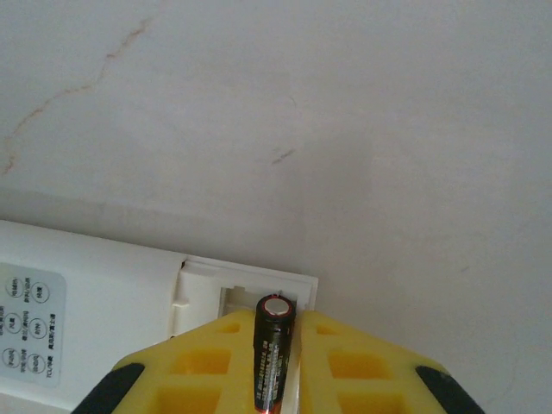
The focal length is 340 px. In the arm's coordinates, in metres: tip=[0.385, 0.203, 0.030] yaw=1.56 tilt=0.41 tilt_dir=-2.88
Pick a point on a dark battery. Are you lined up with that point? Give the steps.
Dark battery: pixel (276, 345)
Going straight down, the gripper lands at: (279, 328)
Offset right in the picture ≈ 0.000 m
Offset up in the picture ≈ -0.002 m
Picture right, in the arm's axes = (cos(yaw), sin(yaw)) = (cos(1.56), sin(1.56)) = (0.011, 1.000)
Picture up, in the arm's axes = (-sin(yaw), cos(yaw)) = (-1.000, 0.011)
Move = offset right · picture right + offset up · picture up = 0.000 · (0.011, 1.000) + (-0.002) · (-1.000, 0.011) = (0.002, 0.000) m
Target = tip + move = (0.385, 0.203) + (0.002, 0.000) = (0.387, 0.203) m
Length of the move = √(0.002² + 0.000²) = 0.002 m
Lined up (within 0.02 m)? 0.002 < 0.02, so yes
